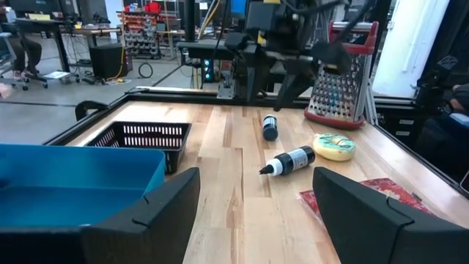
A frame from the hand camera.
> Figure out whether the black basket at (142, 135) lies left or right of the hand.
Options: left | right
left
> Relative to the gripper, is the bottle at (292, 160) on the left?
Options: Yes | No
No
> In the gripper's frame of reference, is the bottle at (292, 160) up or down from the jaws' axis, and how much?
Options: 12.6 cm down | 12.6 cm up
12.6 cm down
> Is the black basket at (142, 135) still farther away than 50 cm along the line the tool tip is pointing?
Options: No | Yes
No
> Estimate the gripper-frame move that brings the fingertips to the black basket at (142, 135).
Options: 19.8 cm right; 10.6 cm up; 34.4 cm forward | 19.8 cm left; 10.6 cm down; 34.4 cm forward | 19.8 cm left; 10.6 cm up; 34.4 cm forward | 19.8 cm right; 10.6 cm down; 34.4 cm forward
19.8 cm left; 10.6 cm down; 34.4 cm forward
